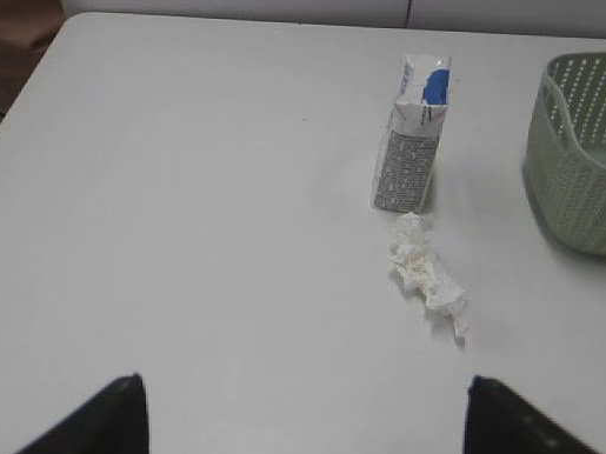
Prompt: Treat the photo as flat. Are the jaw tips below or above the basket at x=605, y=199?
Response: below

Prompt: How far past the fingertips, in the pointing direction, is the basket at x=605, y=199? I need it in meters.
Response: 0.282 meters

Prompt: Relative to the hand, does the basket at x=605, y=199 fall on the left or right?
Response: right

